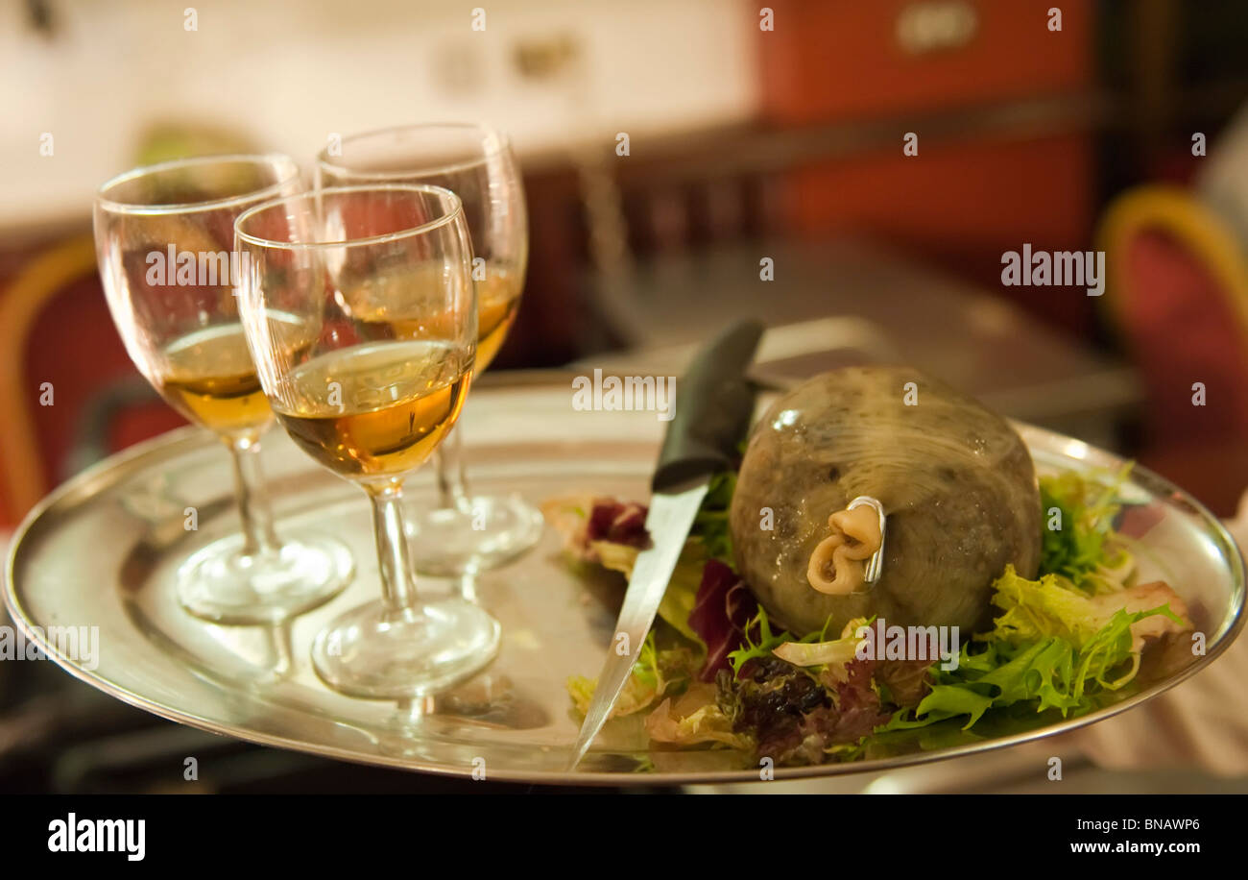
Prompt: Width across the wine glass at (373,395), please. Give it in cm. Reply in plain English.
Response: The wine glass at (373,395) is approximately 5.8 centimeters in width.

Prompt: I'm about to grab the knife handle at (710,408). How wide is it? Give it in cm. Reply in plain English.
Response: The true width of the knife handle at (710,408) is 2.6 centimeters.

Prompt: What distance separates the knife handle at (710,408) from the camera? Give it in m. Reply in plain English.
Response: The knife handle at (710,408) sits 0.660 meters from the camera.

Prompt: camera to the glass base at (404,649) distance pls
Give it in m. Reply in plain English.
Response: The glass base at (404,649) is at a depth of 0.607 meters.

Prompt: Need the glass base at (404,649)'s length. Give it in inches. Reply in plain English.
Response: The longest measurement of the glass base at (404,649) is around 2.3 inches.

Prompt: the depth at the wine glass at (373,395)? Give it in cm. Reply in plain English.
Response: The z-distance from the camera to the wine glass at (373,395) is 57.9 centimeters.

